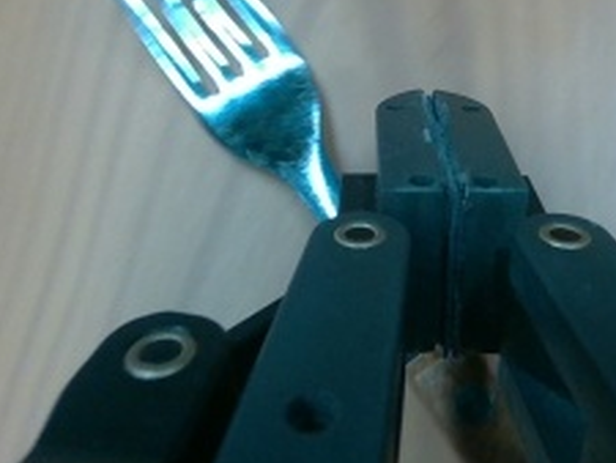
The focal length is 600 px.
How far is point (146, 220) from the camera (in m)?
0.119
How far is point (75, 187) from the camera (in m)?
0.124
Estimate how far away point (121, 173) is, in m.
0.123
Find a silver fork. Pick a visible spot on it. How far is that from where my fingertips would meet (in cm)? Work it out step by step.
Where the fingertips would meet: pixel (415, 141), depth ≈ 10.8 cm
Silver fork: pixel (225, 53), depth ≈ 12.7 cm
Ahead = object depth − fingertip depth = 12.7 − 10.8 = 1.9 cm
Right of the fingertips ≈ -3.9 cm
Down from the fingertips ≈ -2.0 cm
Distance = √(ahead² + right² + down²) = √(1.9² + (-3.9)² + (-2.0)²) = 4.8 cm
